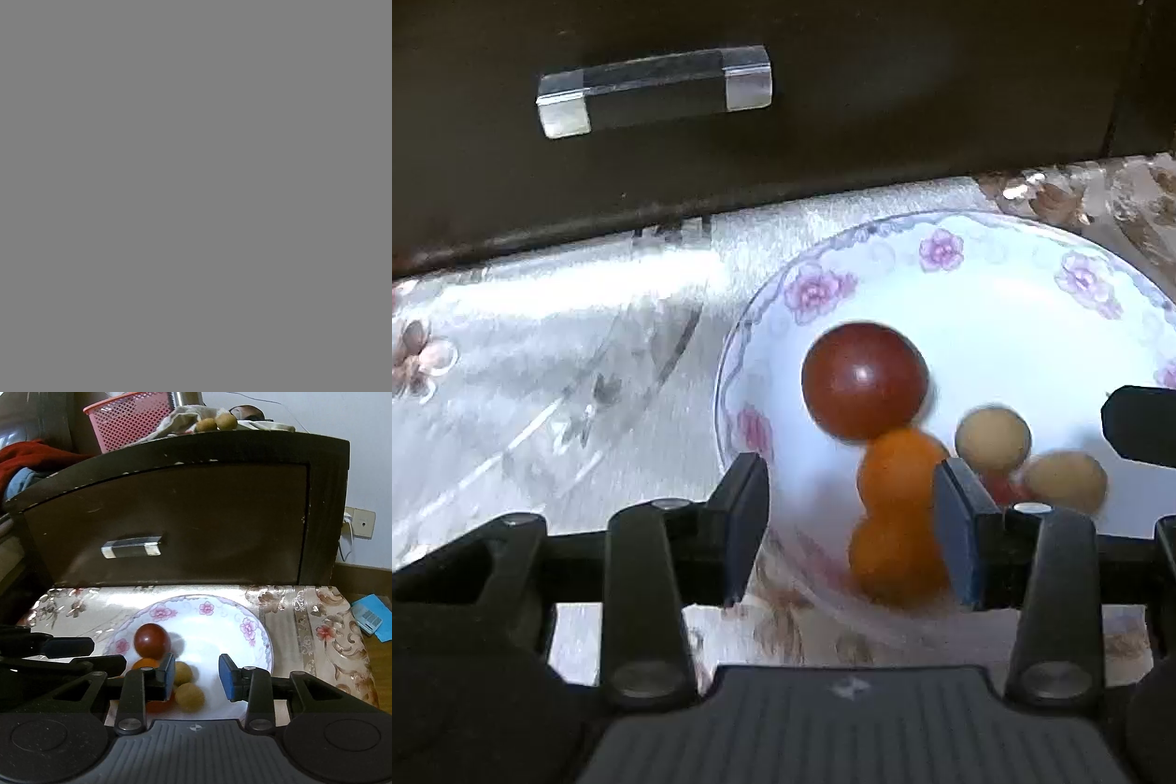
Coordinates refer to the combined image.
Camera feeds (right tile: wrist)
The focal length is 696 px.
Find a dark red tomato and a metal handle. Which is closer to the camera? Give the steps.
Dark red tomato: pixel (864, 379), depth ~ 21.5 cm
Metal handle: pixel (654, 91), depth ~ 23.6 cm
Compare the depths: 21.5 < 23.6
Closer to the camera: dark red tomato
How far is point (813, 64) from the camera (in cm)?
26.4
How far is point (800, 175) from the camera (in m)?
0.299
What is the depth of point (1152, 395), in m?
0.150
